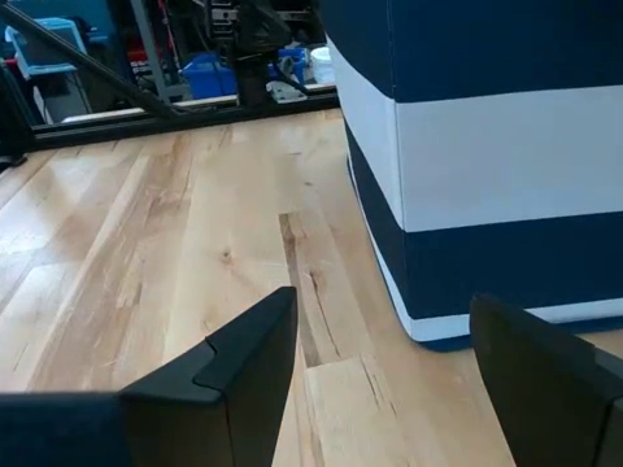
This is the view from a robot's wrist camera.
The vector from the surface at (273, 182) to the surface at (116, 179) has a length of 20.8 centimetres.
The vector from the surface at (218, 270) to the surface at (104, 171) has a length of 31.4 centimetres.
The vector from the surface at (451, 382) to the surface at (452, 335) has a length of 2.8 centimetres.
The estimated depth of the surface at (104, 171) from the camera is 57.6 centimetres.
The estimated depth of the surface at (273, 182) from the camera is 48.8 centimetres.
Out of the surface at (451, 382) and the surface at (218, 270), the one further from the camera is the surface at (218, 270).
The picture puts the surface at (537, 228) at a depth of 19.9 centimetres.
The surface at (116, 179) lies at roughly 54.6 centimetres from the camera.
